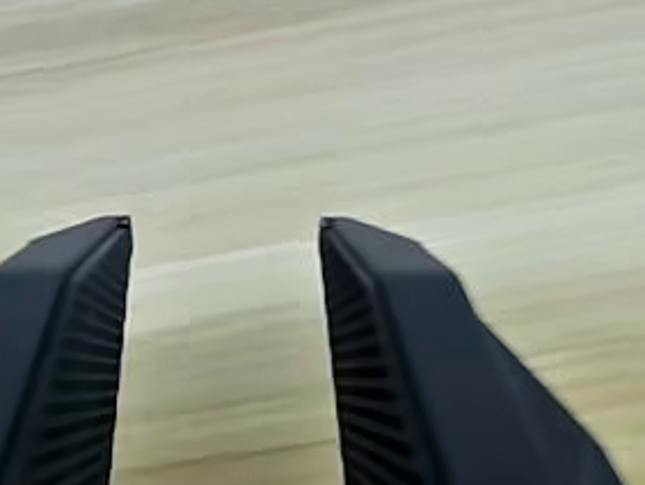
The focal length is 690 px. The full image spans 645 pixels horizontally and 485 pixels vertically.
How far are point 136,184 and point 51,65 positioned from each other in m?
0.069

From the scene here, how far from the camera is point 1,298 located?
0.067 meters

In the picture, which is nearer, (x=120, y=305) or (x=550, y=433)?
(x=550, y=433)

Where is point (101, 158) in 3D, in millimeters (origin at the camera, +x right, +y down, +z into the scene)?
(-66, -25, 199)

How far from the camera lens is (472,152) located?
0.662 ft

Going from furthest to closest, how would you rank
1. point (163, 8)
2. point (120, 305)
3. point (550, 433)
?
point (163, 8) > point (120, 305) > point (550, 433)

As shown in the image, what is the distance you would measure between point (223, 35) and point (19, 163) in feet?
0.276

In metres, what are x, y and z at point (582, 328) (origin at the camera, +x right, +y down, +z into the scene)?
(0.056, 0.018, 0.167)

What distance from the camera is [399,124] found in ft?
0.683

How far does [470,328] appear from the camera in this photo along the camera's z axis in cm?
7.2

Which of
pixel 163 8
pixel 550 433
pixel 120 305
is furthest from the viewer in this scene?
pixel 163 8

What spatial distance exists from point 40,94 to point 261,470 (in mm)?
143

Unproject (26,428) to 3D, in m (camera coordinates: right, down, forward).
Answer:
(-0.025, 0.016, 0.058)

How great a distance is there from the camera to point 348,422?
0.084m

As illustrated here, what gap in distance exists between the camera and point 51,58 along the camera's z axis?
0.229 meters

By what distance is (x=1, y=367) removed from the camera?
6.1 cm

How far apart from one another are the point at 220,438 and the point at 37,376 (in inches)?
3.64

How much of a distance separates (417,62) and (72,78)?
11.5 cm

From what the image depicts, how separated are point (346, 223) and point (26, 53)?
7.29 inches

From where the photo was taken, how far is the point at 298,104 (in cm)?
21.4

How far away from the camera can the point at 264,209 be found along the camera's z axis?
0.617 feet
